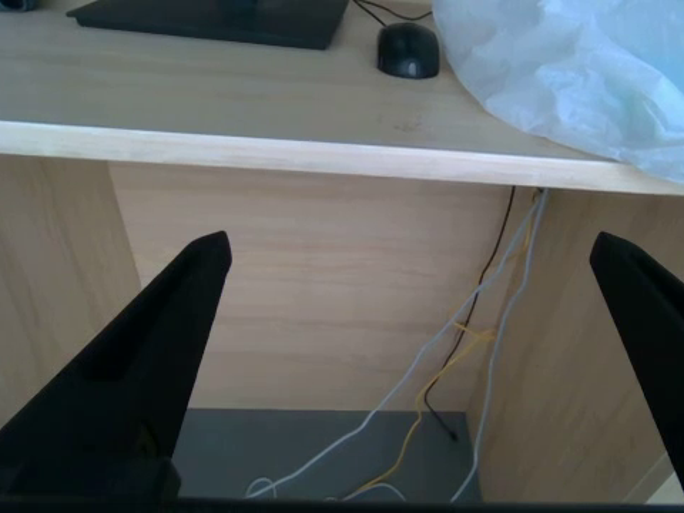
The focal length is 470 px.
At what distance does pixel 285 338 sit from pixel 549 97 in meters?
0.83

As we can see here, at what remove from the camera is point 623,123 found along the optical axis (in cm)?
25.4

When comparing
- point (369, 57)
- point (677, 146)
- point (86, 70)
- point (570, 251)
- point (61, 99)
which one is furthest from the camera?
point (570, 251)

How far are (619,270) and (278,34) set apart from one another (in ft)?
1.29

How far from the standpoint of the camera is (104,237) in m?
0.78

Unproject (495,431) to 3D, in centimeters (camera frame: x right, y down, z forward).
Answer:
(32.9, 37.7, 95.9)

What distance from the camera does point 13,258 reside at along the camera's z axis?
0.60 metres

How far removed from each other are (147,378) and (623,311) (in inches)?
4.27

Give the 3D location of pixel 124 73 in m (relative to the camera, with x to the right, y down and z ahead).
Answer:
(-0.155, -0.131, 0.345)

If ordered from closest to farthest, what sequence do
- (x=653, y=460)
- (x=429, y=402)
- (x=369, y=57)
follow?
(x=369, y=57) → (x=653, y=460) → (x=429, y=402)

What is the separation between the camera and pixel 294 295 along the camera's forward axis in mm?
938

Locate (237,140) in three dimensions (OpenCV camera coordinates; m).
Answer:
(-0.058, -0.064, 0.263)

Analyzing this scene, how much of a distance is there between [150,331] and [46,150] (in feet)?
0.76

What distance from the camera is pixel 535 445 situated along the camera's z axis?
78.0 cm

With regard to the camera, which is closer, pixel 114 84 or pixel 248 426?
pixel 114 84

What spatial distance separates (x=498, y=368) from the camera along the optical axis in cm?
94.9

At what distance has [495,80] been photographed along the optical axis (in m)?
0.30

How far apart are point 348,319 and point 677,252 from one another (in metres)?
0.63

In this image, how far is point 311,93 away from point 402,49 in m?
0.10

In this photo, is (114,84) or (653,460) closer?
(114,84)

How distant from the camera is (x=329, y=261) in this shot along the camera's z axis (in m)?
0.89

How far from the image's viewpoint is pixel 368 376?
3.561 ft

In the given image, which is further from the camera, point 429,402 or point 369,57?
point 429,402
